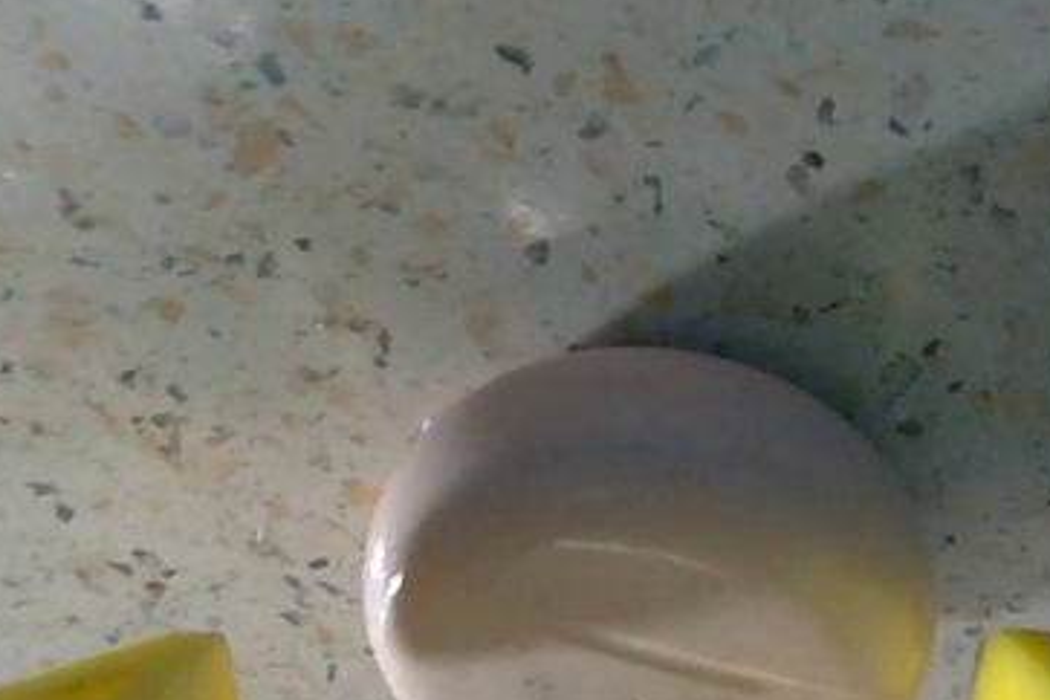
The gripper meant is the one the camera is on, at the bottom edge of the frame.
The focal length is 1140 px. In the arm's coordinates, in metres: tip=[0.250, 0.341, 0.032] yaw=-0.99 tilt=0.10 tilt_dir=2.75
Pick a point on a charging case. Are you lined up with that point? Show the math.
Charging case: at (649, 582)
Spot straight below the gripper: (602, 686)
Offset right in the image ≈ 0.003 m
Offset up in the image ≈ 0.012 m
Image right, in the arm's axes = (cos(yaw), sin(yaw)) = (cos(-0.99), sin(-0.99)) = (0.549, -0.836)
Image up, in the arm's axes = (-sin(yaw), cos(yaw)) = (0.836, 0.549)
Move = offset right * image right + offset up * image up = 0.003 * (0.549, -0.836) + 0.012 * (0.836, 0.549) = (0.012, 0.004) m
Target = tip + move = (0.250, 0.341) + (0.012, 0.004) = (0.262, 0.345) m
Length of the move = sqrt(0.012^2 + 0.004^2) = 0.013 m
Lined up (within 0.02 m)? 0.013 < 0.02, so yes
